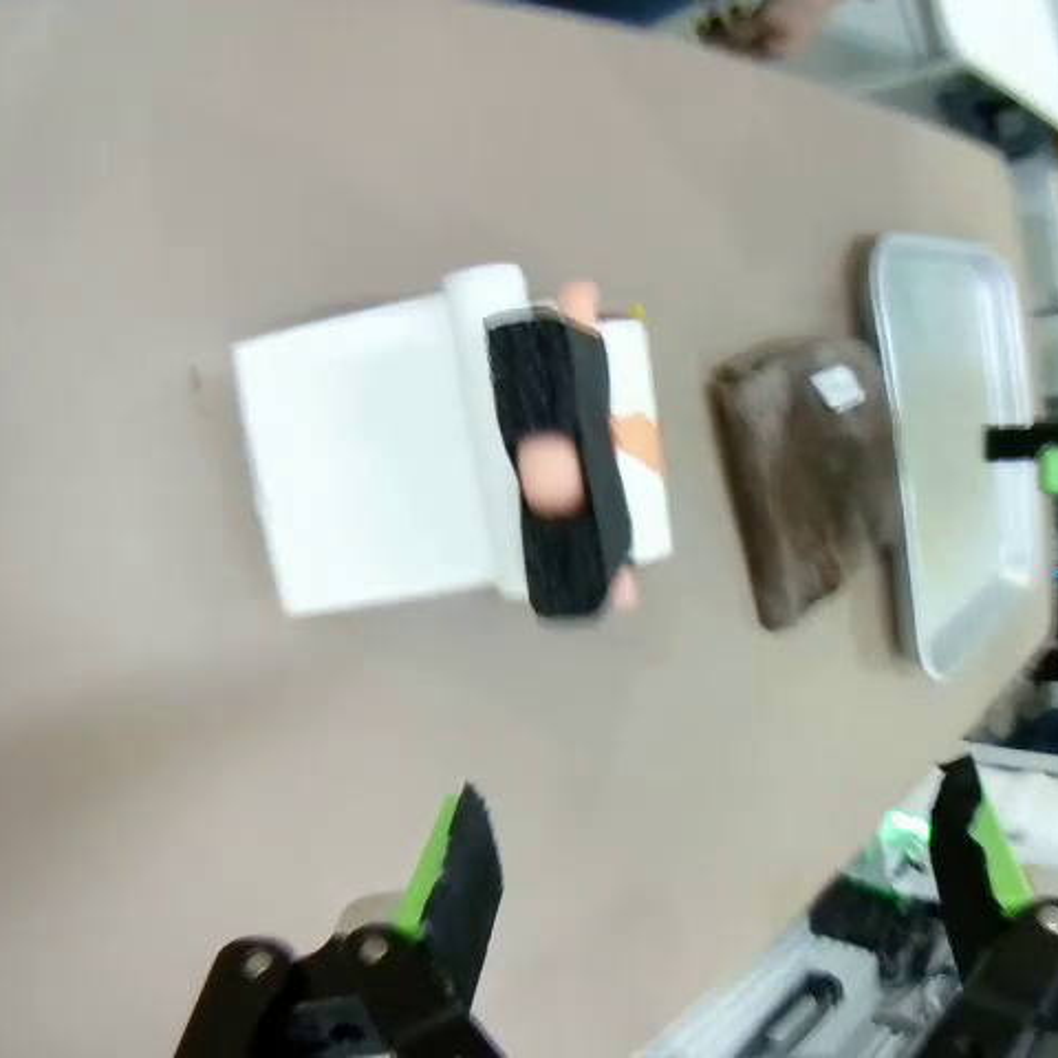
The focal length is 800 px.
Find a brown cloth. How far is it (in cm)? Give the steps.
Pixel: (810, 461)
Endpoints: (786, 344), (838, 587)
Apparent size = sqrt((838 - 786)^2 + (587 - 344)^2) = 249 px
Actual size ≈ 16.0 cm
Depth = focal length * actual size / apparent size = 800 * 16.0 / 249 = 51.4 cm
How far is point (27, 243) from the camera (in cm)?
20.3
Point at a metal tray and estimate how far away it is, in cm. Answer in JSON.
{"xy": [946, 318], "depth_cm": 67.1}
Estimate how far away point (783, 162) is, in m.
0.497
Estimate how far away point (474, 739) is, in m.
0.345
